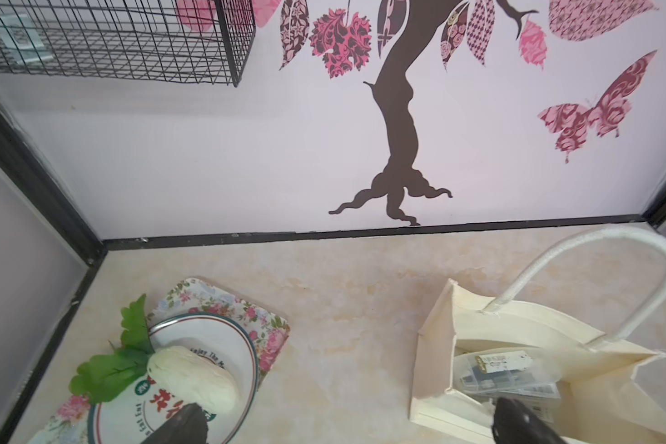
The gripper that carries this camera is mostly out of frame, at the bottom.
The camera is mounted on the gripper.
[INFO] the white toy vegetable left or right of hand: left
[INFO] the canvas bag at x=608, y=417 sideways correction (millimetres; count right as positive): 286
[INFO] distance from camera to the white toy vegetable (millimetres): 368
